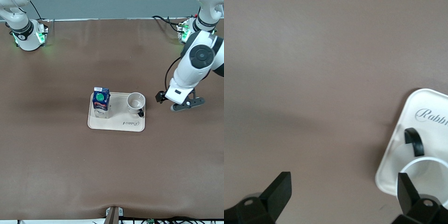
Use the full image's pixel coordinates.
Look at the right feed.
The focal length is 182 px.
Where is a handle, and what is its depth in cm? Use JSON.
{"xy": [413, 141], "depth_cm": 28.1}
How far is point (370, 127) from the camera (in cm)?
35.2
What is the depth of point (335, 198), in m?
0.384
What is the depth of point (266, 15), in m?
0.314
